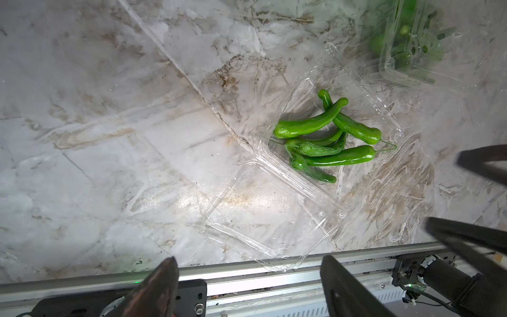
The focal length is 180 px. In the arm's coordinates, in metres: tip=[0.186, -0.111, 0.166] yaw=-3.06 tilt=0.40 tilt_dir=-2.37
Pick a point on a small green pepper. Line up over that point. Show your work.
Small green pepper: at (289, 129)
Going straight down, the gripper lands at: (215, 178)
Error right in the image ~ 0.099 m
Error up in the image ~ 0.060 m
Image right, in the arm's axes = (cos(yaw), sin(yaw)) = (cos(-3.06), sin(-3.06)) = (-0.997, -0.082)
Image up, in the arm's axes = (-sin(yaw), cos(yaw)) = (0.082, -0.997)
Move = error right * image right + error up * image up = 0.099 * (-0.997, -0.082) + 0.060 * (0.082, -0.997) = (-0.094, -0.068) m
Target = tip + move = (0.186, -0.111) + (-0.094, -0.068) = (0.092, -0.179) m
Distance to move = sqrt((-0.094)**2 + (-0.068)**2) = 0.116 m
Lined up to begin with (within 0.02 m)? 0.116 >= 0.02, so no
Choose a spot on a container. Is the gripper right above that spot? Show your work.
Container: at (291, 211)
Going straight down, the gripper lands at: (215, 178)
Error right in the image ~ 0.118 m
Error up in the image ~ -0.064 m
Image right, in the arm's axes = (cos(yaw), sin(yaw)) = (cos(-3.06), sin(-3.06)) = (-0.997, -0.082)
Image up, in the arm's axes = (-sin(yaw), cos(yaw)) = (0.082, -0.997)
Move = error right * image right + error up * image up = 0.118 * (-0.997, -0.082) + (-0.064) * (0.082, -0.997) = (-0.123, 0.054) m
Target = tip + move = (0.186, -0.111) + (-0.123, 0.054) = (0.063, -0.057) m
Distance to move = sqrt((-0.123)**2 + 0.054**2) = 0.134 m
Lined up (within 0.02 m)? 0.134 >= 0.02, so no
